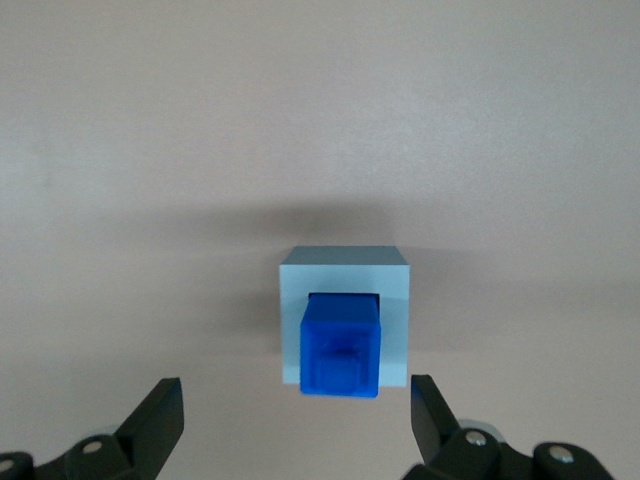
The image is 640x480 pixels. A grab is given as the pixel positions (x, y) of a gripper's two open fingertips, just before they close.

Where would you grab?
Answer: [[274, 314], [410, 323]]

